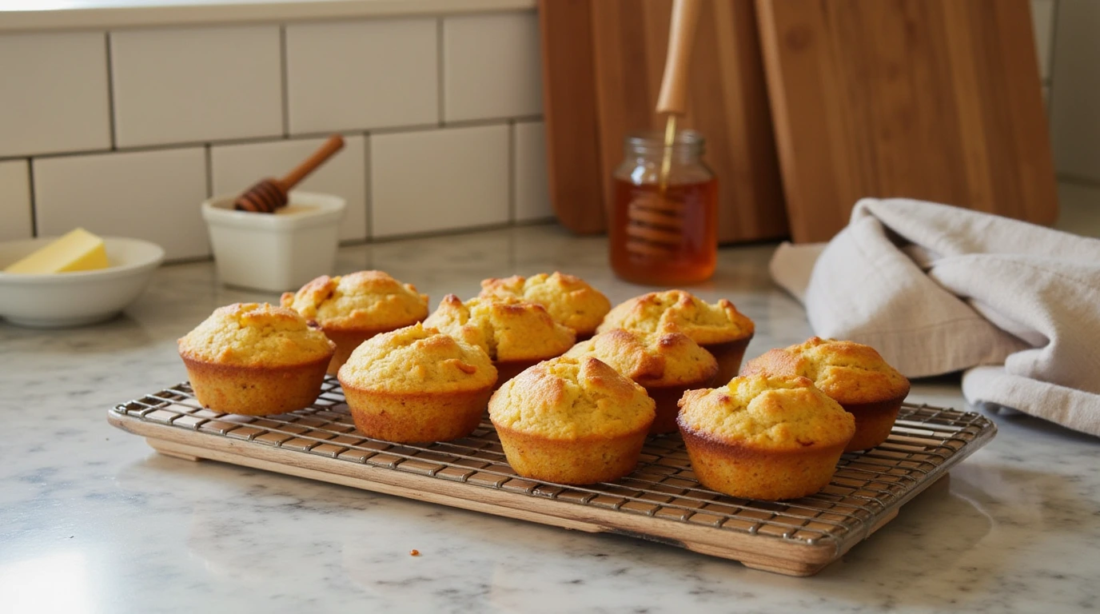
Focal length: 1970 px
more distant of the glass honey jar at (x=663, y=213) / the cornbread muffin at (x=765, y=437): glass honey jar
the wooden honey dipper at (x=283, y=186) camera distance (cm): 118.2
the golden brown muffin top at (x=767, y=412) camera depth (cm): 81.8
Euclidean the wire cooling rack at (x=584, y=509)–the wooden honey dipper at (x=283, y=186) (cm): 43.8
depth at the surface at (x=502, y=107) (cm): 134.7
the wire cooling rack camera depth (cm): 81.2
range to the surface at (x=724, y=146) (cm): 132.1
viewer distance to the white bowl at (x=274, y=241) (cm): 115.0
